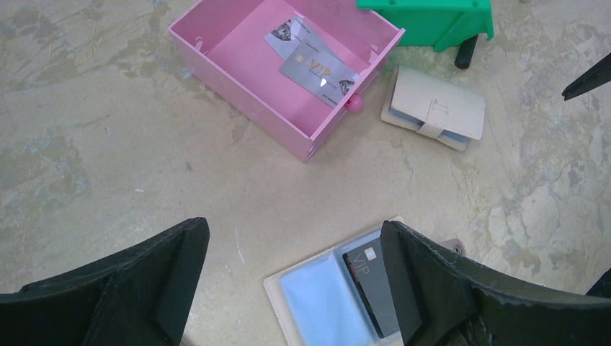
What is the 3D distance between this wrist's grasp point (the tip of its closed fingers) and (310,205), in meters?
0.181

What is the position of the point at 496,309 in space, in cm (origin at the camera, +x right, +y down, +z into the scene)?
(3.7, 2.6, 6.0)

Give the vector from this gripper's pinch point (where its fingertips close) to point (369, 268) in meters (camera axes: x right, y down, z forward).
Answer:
(0.065, 0.067, 0.153)

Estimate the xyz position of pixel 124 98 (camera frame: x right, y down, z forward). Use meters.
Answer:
(-0.201, -0.082, 0.334)

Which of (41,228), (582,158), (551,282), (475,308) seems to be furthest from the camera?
(582,158)

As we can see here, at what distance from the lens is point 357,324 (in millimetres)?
295

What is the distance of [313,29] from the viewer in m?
0.373

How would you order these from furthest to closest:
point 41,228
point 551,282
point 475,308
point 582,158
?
1. point 582,158
2. point 551,282
3. point 41,228
4. point 475,308

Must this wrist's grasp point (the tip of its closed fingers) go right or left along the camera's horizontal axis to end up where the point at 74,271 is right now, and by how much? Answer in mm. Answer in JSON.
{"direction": "left", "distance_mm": 56}

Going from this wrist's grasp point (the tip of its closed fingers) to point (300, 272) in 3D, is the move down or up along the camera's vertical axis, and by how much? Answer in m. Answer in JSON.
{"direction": "down", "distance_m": 0.070}

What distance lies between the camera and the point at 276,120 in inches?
11.25

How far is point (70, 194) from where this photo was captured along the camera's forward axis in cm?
30.5

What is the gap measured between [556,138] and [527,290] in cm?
41.3

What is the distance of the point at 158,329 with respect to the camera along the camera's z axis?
3.91 inches

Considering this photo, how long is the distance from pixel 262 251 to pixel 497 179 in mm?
280

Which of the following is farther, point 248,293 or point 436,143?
point 436,143

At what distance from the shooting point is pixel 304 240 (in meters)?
0.320

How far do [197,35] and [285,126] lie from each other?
138mm

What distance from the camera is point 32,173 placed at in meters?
0.306

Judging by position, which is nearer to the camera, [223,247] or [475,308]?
[475,308]

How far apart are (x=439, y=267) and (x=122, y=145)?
1.097ft

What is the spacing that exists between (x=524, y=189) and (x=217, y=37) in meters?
0.394

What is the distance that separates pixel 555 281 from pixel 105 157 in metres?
0.503

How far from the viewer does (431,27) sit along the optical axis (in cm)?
34.8

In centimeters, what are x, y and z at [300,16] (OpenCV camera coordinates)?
(-1.1, -19.0, 37.4)

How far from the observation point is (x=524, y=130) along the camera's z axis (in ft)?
1.246

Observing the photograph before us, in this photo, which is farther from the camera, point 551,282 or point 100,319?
point 551,282
